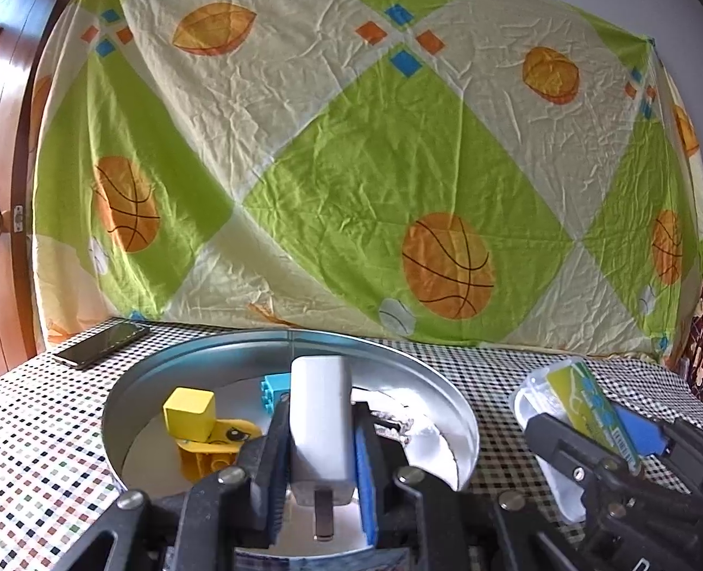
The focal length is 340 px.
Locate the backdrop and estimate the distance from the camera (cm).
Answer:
(358, 173), 44.6 cm

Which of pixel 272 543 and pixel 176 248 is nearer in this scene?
pixel 272 543

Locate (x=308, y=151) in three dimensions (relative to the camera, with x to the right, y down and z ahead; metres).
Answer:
(-0.057, -0.190, 0.437)

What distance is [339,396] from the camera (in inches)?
4.15

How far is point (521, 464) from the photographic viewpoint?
24.1 cm

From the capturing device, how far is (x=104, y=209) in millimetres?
425

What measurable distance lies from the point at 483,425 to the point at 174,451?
0.297 metres

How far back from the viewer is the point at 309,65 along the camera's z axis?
1.337ft

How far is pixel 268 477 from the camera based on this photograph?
0.071 metres

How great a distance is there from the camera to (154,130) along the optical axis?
420 mm

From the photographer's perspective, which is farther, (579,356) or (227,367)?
(579,356)

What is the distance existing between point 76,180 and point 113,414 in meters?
0.490

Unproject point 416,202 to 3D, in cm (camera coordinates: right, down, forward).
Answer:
(9.3, -11.8, 45.6)

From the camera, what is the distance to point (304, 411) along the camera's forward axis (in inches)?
3.94

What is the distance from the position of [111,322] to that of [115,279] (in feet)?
0.278

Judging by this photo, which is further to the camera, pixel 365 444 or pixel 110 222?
pixel 110 222

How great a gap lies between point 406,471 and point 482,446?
9.65 inches

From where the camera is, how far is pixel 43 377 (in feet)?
0.860
